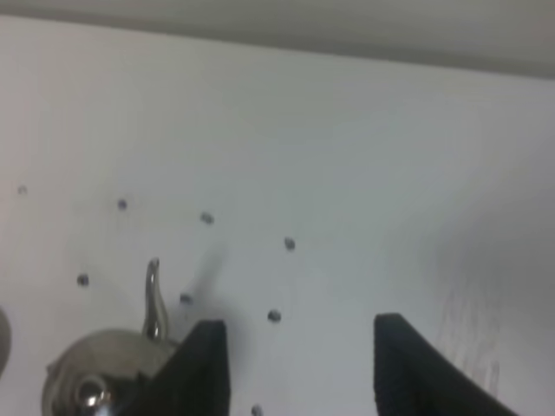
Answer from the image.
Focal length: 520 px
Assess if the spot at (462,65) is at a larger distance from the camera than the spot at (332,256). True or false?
True.

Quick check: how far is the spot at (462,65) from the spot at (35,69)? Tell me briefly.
roughly 432 millimetres

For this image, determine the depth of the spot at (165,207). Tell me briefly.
The camera is 455 millimetres from the spot at (165,207).

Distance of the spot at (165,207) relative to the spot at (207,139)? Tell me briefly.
approx 76 millimetres

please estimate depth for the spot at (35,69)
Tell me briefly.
Roughly 539 millimetres.

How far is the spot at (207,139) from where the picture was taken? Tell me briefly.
483 millimetres from the camera.

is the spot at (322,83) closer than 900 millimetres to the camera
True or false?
True.

